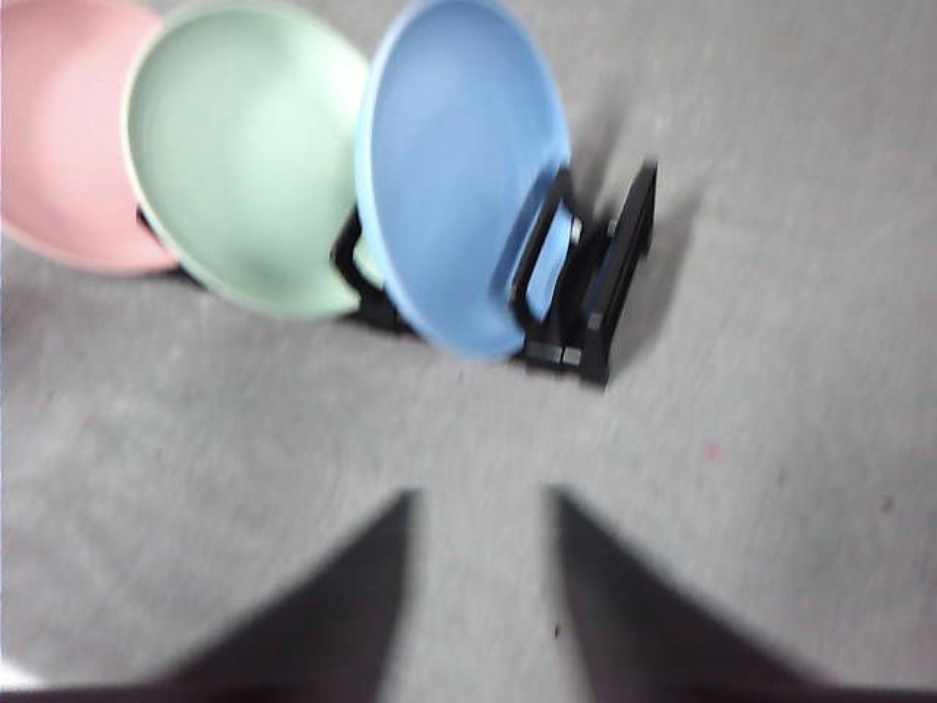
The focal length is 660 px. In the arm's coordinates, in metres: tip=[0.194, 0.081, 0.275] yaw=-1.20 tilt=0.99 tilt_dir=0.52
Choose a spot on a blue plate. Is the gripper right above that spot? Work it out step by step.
Blue plate: pixel (463, 138)
Going straight down, the gripper lands at: (590, 694)
Offset right in the picture ≈ -0.038 m
Offset up in the picture ≈ 0.270 m
Picture right, in the arm's axes = (cos(yaw), sin(yaw)) = (cos(-1.20), sin(-1.20)) = (0.362, -0.932)
Picture up, in the arm's axes = (-sin(yaw), cos(yaw)) = (0.932, 0.362)
Move = offset right · picture right + offset up · picture up = -0.038 · (0.362, -0.932) + 0.270 · (0.932, 0.362) = (0.238, 0.133) m
Goal = tip + move = (0.194, 0.081) + (0.238, 0.133) = (0.432, 0.214) m
Length of the move = √(0.238² + 0.133²) = 0.273 m
Lined up (within 0.02 m)? 0.273 ≥ 0.02, so no
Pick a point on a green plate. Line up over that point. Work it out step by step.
Green plate: pixel (245, 91)
Going straight down, the gripper lands at: (590, 694)
Offset right in the picture ≈ -0.178 m
Offset up in the picture ≈ 0.331 m
Picture right, in the arm's axes = (cos(yaw), sin(yaw)) = (cos(-1.20), sin(-1.20)) = (0.362, -0.932)
Picture up, in the arm's axes = (-sin(yaw), cos(yaw)) = (0.932, 0.362)
Move = offset right · picture right + offset up · picture up = -0.178 · (0.362, -0.932) + 0.331 · (0.932, 0.362) = (0.244, 0.286) m
Goal = tip + move = (0.194, 0.081) + (0.244, 0.286) = (0.438, 0.367) m
Length of the move = √(0.244² + 0.286²) = 0.376 m
Lined up before the move (within 0.02 m)? 0.376 ≥ 0.02, so no
